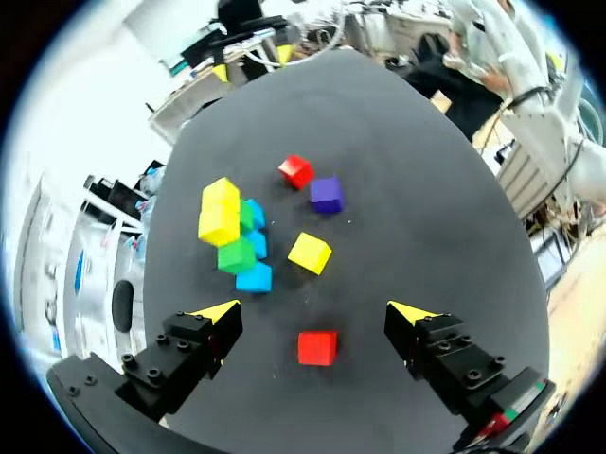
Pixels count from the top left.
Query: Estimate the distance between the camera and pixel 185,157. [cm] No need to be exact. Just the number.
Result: 45
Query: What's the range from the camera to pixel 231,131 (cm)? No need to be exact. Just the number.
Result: 41
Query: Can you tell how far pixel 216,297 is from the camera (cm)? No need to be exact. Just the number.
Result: 25
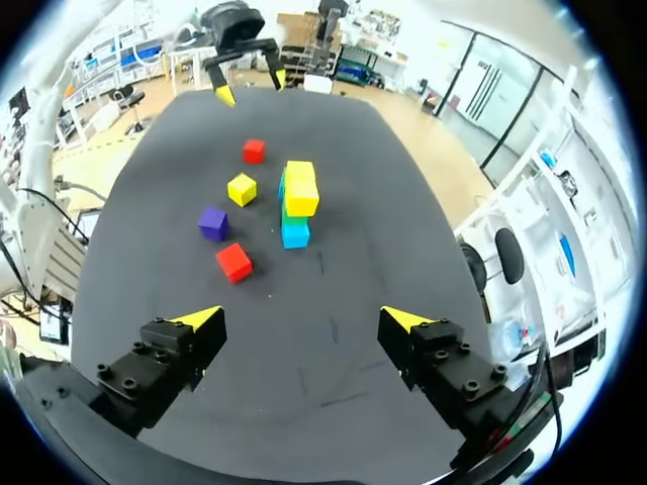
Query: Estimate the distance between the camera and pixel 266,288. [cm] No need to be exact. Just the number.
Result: 25
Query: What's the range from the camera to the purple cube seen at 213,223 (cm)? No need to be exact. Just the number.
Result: 24
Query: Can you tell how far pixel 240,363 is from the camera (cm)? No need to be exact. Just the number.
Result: 19
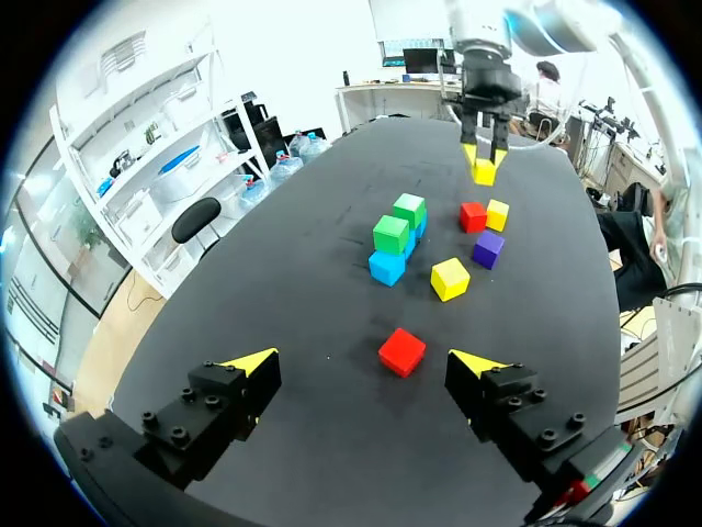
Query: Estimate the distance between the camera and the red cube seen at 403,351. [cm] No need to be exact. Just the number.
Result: 18
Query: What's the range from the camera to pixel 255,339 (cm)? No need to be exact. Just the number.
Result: 25
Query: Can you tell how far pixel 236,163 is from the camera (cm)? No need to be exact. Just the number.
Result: 127
